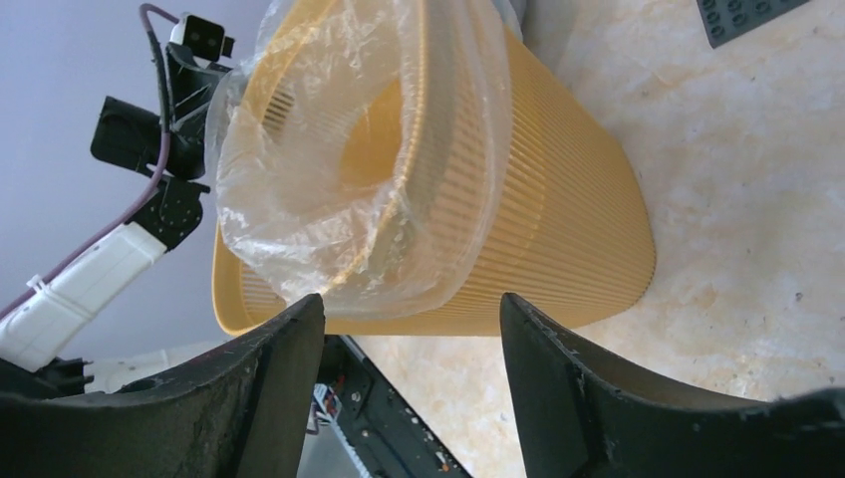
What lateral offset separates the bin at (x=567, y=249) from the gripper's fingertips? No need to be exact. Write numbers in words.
Right ten centimetres
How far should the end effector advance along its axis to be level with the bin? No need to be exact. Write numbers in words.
Nine centimetres
